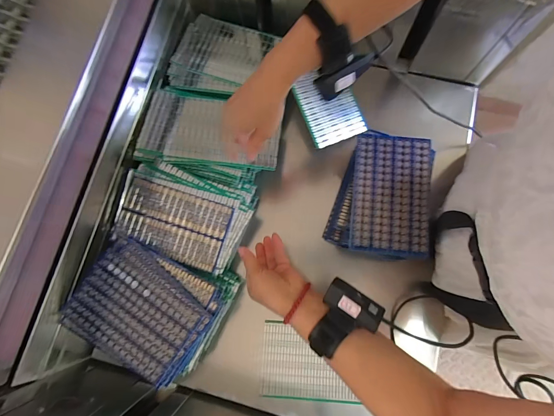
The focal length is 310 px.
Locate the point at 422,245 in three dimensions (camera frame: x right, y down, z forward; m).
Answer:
(0.216, 0.055, 0.457)

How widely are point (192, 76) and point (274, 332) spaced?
1.616 ft

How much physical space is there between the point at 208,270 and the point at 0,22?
1.686 ft

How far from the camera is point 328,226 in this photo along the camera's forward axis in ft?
1.924

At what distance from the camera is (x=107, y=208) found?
55.5cm

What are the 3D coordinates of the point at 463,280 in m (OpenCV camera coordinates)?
(0.256, 0.099, 0.421)

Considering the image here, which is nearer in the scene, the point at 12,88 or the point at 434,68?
the point at 12,88

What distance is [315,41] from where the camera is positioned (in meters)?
0.336

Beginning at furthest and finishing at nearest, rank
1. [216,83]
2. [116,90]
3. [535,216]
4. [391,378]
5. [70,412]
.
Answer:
[216,83] > [116,90] > [70,412] > [391,378] > [535,216]

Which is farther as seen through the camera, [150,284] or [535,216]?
[150,284]

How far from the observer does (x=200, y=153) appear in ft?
1.803

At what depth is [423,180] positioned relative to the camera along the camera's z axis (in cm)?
47.4

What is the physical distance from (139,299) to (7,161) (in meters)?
0.296

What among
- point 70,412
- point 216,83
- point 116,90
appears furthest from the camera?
point 216,83

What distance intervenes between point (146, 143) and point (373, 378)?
19.60 inches

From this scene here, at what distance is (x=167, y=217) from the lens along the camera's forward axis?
0.532 meters

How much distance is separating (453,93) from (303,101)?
322 mm

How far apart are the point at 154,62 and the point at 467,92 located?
0.609 m

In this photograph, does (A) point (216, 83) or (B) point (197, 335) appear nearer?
(B) point (197, 335)

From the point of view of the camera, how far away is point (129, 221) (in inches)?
21.10

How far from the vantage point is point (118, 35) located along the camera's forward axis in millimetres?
482

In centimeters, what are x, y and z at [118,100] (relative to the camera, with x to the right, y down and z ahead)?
(-24.9, -16.9, 50.1)

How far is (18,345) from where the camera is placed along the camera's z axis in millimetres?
436
